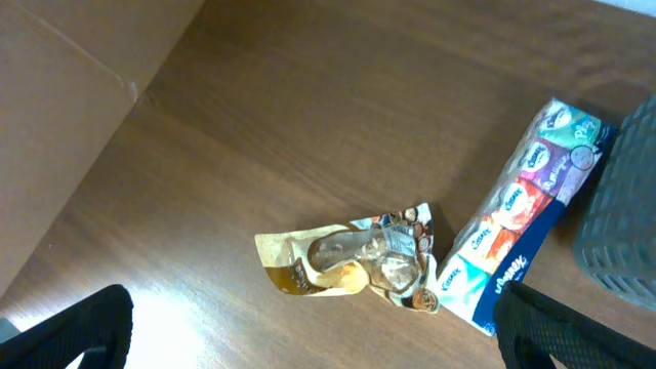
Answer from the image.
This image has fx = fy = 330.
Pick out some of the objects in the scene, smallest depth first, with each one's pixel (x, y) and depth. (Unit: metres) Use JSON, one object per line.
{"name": "dark gray plastic basket", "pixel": [615, 245], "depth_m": 0.286}
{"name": "colorful tissue pack", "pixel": [562, 146], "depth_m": 0.361}
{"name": "crumpled snack wrapper", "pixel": [391, 254], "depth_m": 0.376}
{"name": "brown cardboard box", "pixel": [71, 71], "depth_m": 0.453}

